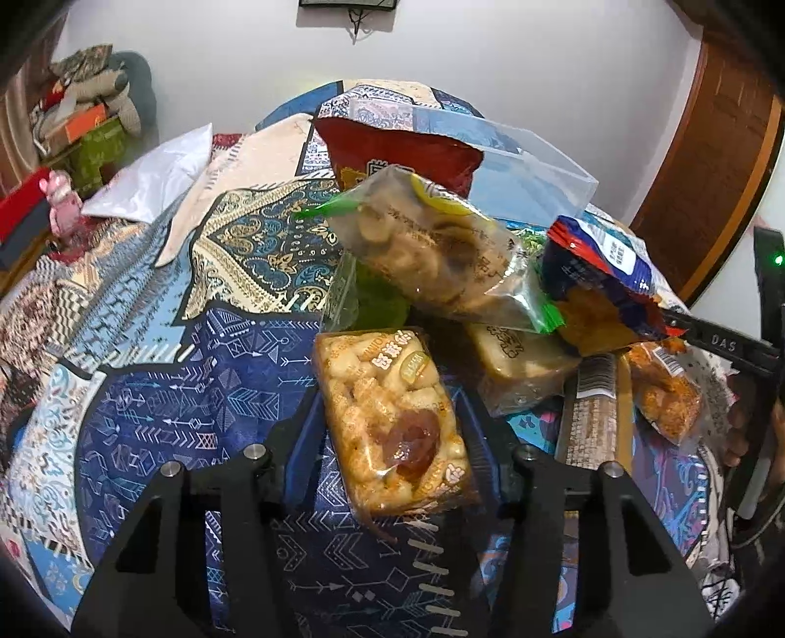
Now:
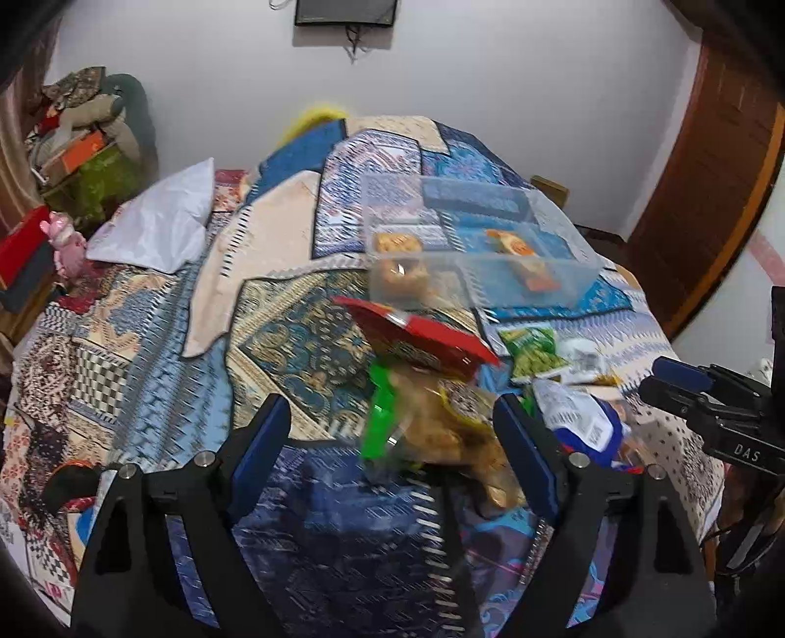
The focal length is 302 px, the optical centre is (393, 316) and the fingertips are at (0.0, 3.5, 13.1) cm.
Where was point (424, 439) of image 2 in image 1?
[393, 245]
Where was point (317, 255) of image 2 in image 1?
[302, 172]
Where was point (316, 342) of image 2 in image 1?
[289, 231]
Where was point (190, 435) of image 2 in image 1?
[139, 323]
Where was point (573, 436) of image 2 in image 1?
[589, 239]
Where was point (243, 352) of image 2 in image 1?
[212, 240]
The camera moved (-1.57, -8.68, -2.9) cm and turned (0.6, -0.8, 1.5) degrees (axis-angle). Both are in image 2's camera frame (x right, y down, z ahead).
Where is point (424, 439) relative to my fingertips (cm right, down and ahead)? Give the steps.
Match in image 1: (393, 245)
Lens distortion: small
Corrected for the turn = (393, 245) rotated by (-0.6, 0.8, -1.5) degrees = (395, 248)
Disparity in y = 248 - 439 = -191 px
Pixels from centre = 248 - 316 = -68 px
Depth = (focal length · move down - pixels from centre · move ahead) / disparity = (302 · (-8.68) - (-68) · (-2.9)) / (-191) = (-2621.36 - 197.2) / (-191) = -2818.56 / (-191) = 14.8 cm
Right of the camera ≈ 1.6 cm
Down from the camera ≈ 6.4 cm
From the fingertips = (right, down, depth) - fingertips = (1.6, 6.4, 14.8) - (0.0, 3.5, 13.1) = (1.6, 2.9, 1.7) cm
Between the fingers? no
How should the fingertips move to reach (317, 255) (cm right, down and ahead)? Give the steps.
Match in image 1: (302, 172)
Lens distortion: too large to triangulate
Depth by eye ≈ 33.9 cm
Right of the camera ≈ -8.8 cm
Down from the camera ≈ -7.1 cm
From the fingertips = (right, down, depth) - fingertips = (-8.8, -7.1, 33.9) - (0.0, 3.5, 13.1) = (-8.8, -10.6, 20.8) cm
Between the fingers? no
